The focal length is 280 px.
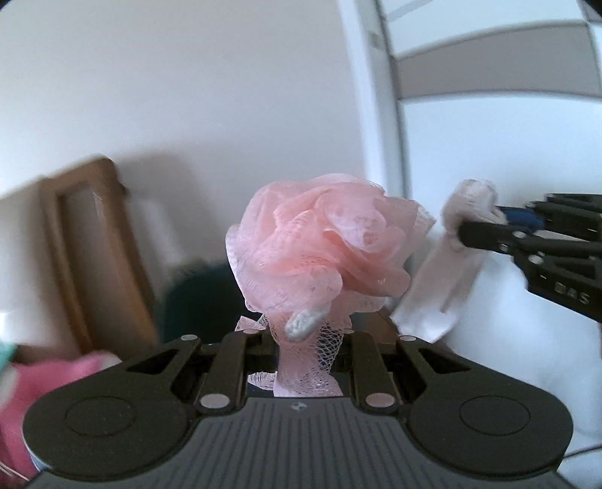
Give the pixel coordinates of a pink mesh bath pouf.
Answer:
[324,255]

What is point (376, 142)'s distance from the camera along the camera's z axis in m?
0.540

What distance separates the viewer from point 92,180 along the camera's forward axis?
32.1cm

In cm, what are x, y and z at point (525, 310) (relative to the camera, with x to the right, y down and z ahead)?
(41.0, 11.1, 39.2)

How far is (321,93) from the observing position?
493 millimetres

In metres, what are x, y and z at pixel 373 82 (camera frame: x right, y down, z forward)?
(0.149, -0.351, 0.502)

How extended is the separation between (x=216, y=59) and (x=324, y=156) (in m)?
0.284

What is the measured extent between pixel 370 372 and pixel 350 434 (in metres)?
0.024

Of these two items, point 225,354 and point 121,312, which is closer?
point 225,354

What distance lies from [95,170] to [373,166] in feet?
1.700

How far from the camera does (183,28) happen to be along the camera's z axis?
368 millimetres

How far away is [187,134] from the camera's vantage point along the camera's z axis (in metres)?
0.434

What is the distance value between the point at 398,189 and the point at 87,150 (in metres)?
0.627

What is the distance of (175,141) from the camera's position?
431mm

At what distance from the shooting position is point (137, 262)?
1.236ft

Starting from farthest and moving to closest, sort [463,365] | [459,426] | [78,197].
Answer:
[78,197] → [463,365] → [459,426]

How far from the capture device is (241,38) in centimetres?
41.4

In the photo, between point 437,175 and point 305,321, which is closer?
point 305,321
